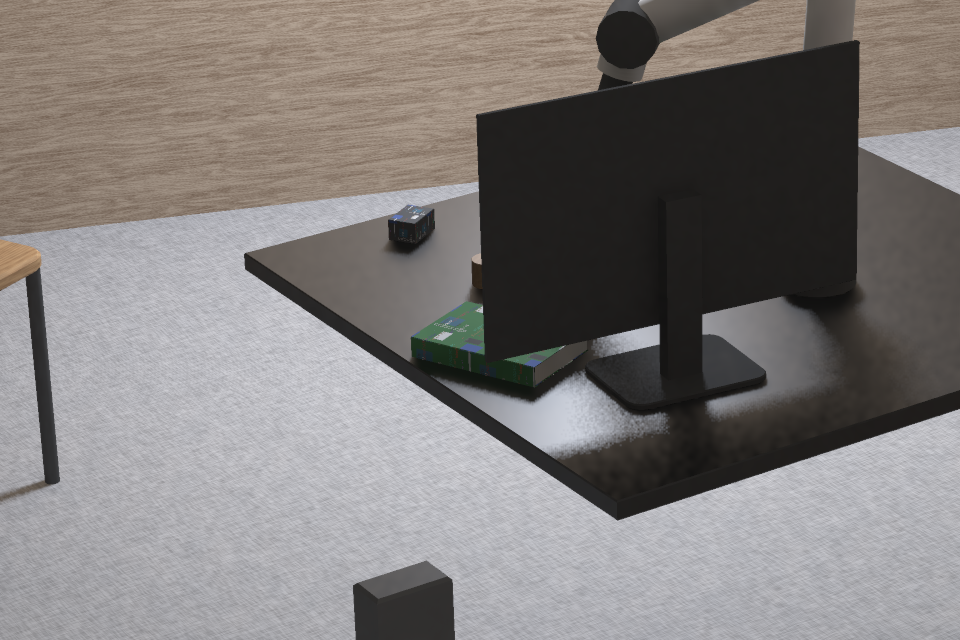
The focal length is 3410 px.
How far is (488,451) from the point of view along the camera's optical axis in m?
6.379

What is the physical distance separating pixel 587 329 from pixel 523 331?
100 millimetres

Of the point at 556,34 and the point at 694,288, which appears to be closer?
the point at 694,288

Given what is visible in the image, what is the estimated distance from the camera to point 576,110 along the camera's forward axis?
180.58 inches

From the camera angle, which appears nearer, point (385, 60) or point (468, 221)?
point (468, 221)

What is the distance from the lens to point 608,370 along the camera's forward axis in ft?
15.805

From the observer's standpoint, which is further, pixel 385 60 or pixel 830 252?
pixel 385 60

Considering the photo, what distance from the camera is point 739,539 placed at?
6.027m

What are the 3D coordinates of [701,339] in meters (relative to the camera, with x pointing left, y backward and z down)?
(-0.311, -4.780, 0.027)

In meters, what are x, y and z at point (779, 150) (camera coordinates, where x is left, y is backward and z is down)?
(-0.418, -4.752, -0.236)

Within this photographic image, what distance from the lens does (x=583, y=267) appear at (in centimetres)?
468.4

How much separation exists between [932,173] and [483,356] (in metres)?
2.943

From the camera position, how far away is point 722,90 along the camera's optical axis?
467.5cm

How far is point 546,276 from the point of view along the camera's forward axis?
183.58 inches

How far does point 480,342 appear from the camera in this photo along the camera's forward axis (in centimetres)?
486.7

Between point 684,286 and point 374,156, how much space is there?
2.865m

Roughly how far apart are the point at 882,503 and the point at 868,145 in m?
1.768
